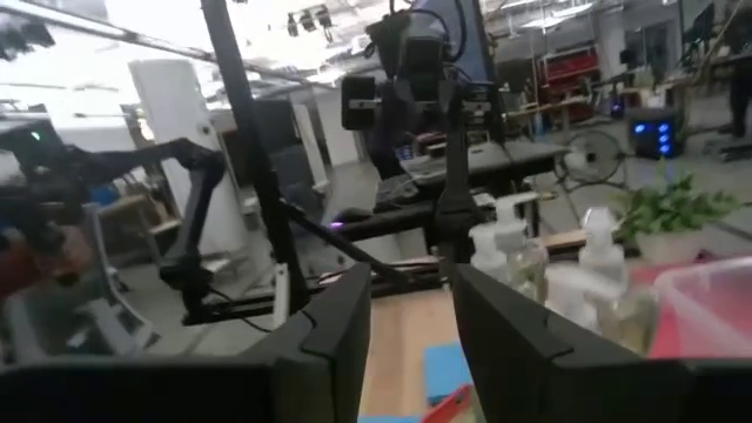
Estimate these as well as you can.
> Tell me the along-axis distance from the gripper's tips to the soap bottle at (602, 253).
a) 25.4cm
b) 13.3cm
b
> Compute the lateral displacement of the soap bottle at (602, 253) from the center of the fingertips.
a) 14.2cm right
b) 14.2cm left
a
